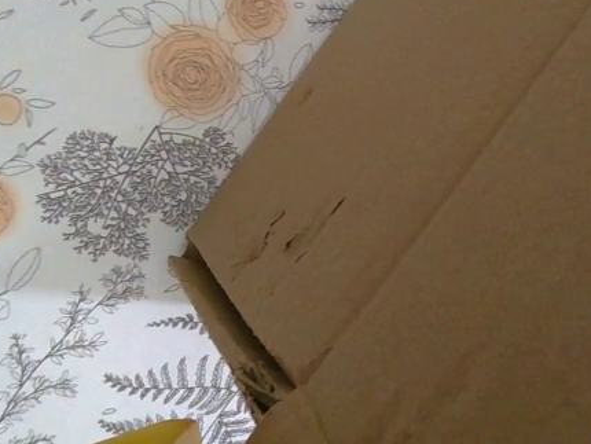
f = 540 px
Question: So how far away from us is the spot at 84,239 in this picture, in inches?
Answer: Roughly 9.4 in from the viewpoint.

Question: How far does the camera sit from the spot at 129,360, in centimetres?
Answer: About 24.0 cm from the camera.

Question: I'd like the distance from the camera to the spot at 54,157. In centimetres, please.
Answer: 23.8 cm or so.

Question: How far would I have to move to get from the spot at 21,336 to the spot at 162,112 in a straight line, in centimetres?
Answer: Roughly 11.3 cm in a straight line.

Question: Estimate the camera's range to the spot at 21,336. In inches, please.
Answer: Approximately 9.2 in.

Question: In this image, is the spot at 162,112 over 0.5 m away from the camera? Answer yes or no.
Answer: No

